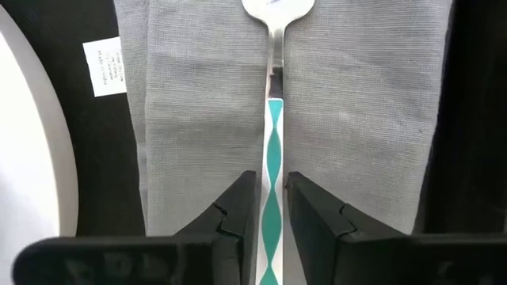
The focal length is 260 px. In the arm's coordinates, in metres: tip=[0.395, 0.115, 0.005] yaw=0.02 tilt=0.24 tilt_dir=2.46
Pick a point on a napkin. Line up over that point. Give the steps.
Napkin: at (198, 119)
Going straight down, the gripper lands at: (277, 186)
Offset right in the image ≈ -0.034 m
Offset up in the image ≈ 0.028 m
Image right, in the arm's axes = (cos(yaw), sin(yaw)) = (cos(0.02), sin(0.02)) = (1.000, 0.020)
Image up, in the arm's axes = (-sin(yaw), cos(yaw)) = (-0.020, 1.000)
Move = offset right × image right + offset up × image up = -0.034 × (1.000, 0.020) + 0.028 × (-0.020, 1.000) = (-0.035, 0.027) m
Target = tip + move = (0.395, 0.115) + (-0.035, 0.027) = (0.360, 0.142) m
Length of the move = √((-0.035)² + 0.027²) = 0.044 m
Lined up before moving (within 0.02 m)? 0.044 ≥ 0.02, so no
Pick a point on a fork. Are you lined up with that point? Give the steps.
Fork: at (273, 119)
Going straight down, the gripper lands at: (277, 186)
Offset right in the image ≈ -0.002 m
Offset up in the image ≈ 0.028 m
Image right, in the arm's axes = (cos(yaw), sin(yaw)) = (cos(0.02), sin(0.02)) = (1.000, 0.020)
Image up, in the arm's axes = (-sin(yaw), cos(yaw)) = (-0.020, 1.000)
Move = offset right × image right + offset up × image up = -0.002 × (1.000, 0.020) + 0.028 × (-0.020, 1.000) = (-0.003, 0.028) m
Target = tip + move = (0.395, 0.115) + (-0.003, 0.028) = (0.392, 0.143) m
Length of the move = √((-0.003)² + 0.028²) = 0.028 m
Lined up (within 0.02 m)? 0.028 ≥ 0.02, so no
